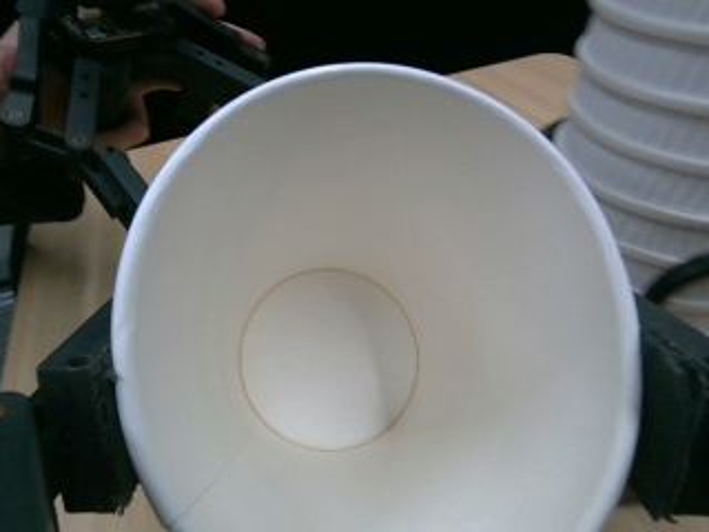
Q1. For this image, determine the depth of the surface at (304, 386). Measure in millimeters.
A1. The depth is 124 mm.

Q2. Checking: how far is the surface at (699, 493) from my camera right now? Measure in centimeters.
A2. About 6.7 cm.

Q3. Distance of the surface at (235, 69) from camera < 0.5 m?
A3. yes

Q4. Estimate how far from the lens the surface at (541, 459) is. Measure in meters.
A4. It's 0.077 m away.

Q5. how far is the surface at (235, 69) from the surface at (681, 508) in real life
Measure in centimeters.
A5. Roughly 23.0 cm.

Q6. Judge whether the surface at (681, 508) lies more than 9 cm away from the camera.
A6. no

